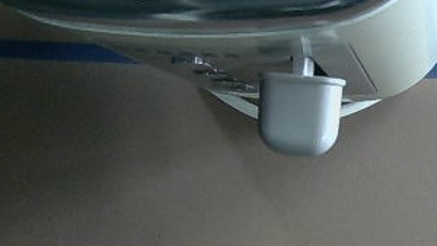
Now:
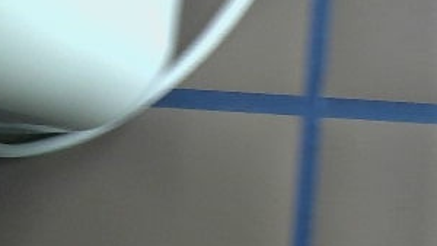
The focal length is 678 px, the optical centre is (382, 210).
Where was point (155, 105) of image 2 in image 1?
[427, 76]
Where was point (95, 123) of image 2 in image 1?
[401, 92]
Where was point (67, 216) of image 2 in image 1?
[346, 182]
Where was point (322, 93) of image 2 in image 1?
out of view
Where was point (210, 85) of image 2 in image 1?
out of view
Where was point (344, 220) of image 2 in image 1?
out of view
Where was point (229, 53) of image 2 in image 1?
out of view
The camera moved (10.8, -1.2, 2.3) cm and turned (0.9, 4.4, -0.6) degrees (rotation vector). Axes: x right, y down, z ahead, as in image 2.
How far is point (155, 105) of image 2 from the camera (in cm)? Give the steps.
Same point in image 1: (427, 76)
Lens distortion: small
Corrected for the turn = (427, 76) rotated by (-0.9, -4.4, 0.6) degrees = (376, 88)
Disparity in x = 376 - 155 = 221 px
Pixels from centre = 376 - 382 = -6 px
Depth = (focal length * move right - pixels from centre * move ahead) / disparity = (678 * 10.8 - (-6) * 2.3) / 221 = (7322.4 - (-13.8)) / 221 = 7336.2 / 221 = 33.2 cm
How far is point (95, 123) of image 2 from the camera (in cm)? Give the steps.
Same point in image 1: (401, 92)
Lens distortion: small
Corrected for the turn = (401, 92) rotated by (-0.9, -4.4, 0.6) degrees = (350, 103)
Disparity in x = 350 - 95 = 255 px
Pixels from centre = 350 - 382 = -32 px
Depth = (focal length * move right - pixels from centre * move ahead) / disparity = (678 * 10.8 - (-32) * 2.3) / 255 = (7322.4 - (-73.6)) / 255 = 7396 / 255 = 29.0 cm
